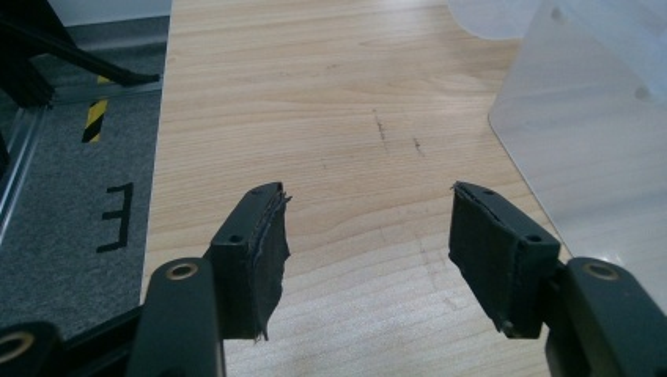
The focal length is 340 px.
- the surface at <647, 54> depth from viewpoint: 13 centimeters.
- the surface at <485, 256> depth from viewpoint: 9 centimeters.
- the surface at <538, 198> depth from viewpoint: 20 centimeters.
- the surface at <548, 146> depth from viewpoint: 19 centimeters.
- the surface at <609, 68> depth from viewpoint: 15 centimeters.
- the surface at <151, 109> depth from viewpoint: 109 centimeters.
